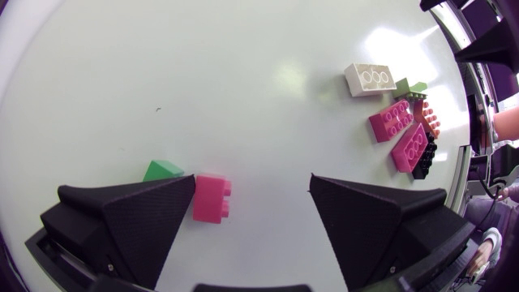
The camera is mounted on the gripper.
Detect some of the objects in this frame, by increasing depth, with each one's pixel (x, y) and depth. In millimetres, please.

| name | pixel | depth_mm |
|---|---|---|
| green toy brick | [157, 169] | 110 |
| pink toy brick | [210, 205] | 111 |
| pink toy brick | [389, 122] | 155 |
| white toy brick | [362, 79] | 157 |

